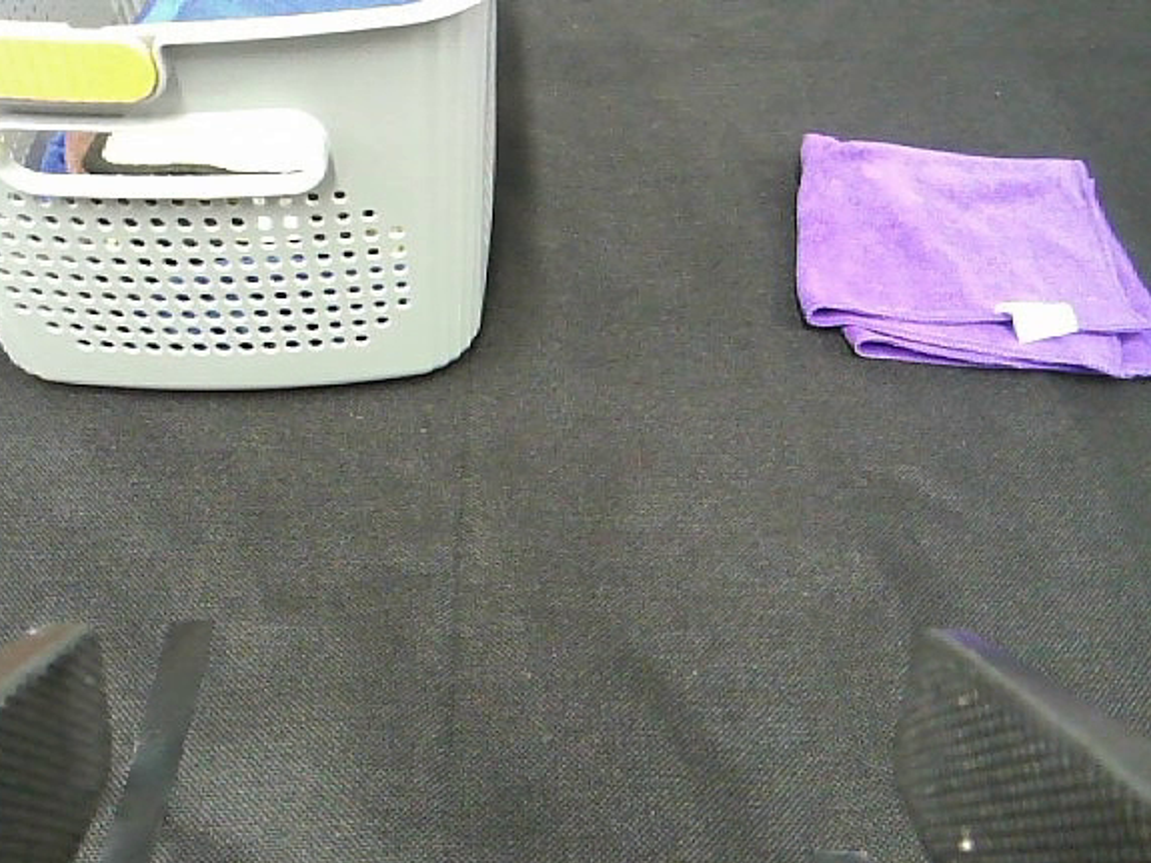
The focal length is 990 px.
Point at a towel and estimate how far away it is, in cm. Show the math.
Position in the image: (929, 249)
Endpoints: (799, 241), (1137, 275)
Span in the image = √((1137 - 799)² + (275 - 241)²) = 340 px
Actual span ≈ 17.0 cm
Distance from the camera = focal length · actual span / span in the image = 990 · 17.0 / 340 = 49.5 cm
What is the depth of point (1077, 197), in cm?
54.0
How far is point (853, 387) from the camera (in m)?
0.471
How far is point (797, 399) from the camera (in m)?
0.466
